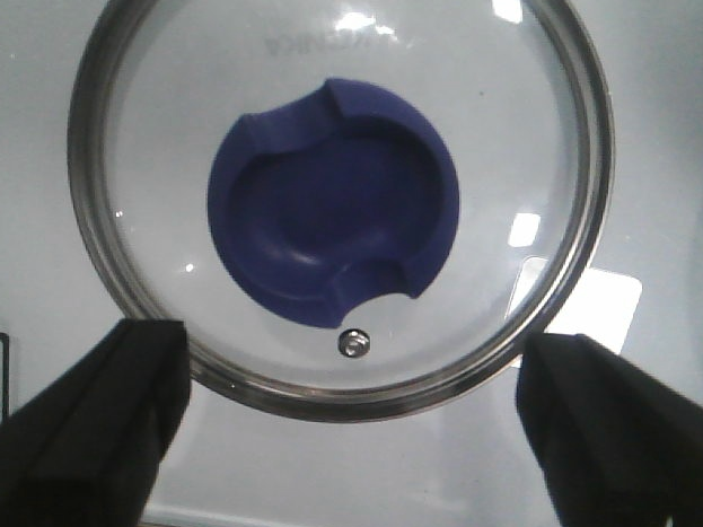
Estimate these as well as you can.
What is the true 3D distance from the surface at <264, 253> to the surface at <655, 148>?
13.7 cm.
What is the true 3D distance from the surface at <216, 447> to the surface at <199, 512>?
3.0 cm.
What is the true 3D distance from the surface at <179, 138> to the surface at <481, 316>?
12.3 cm.
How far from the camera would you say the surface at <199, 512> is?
22.9 cm.
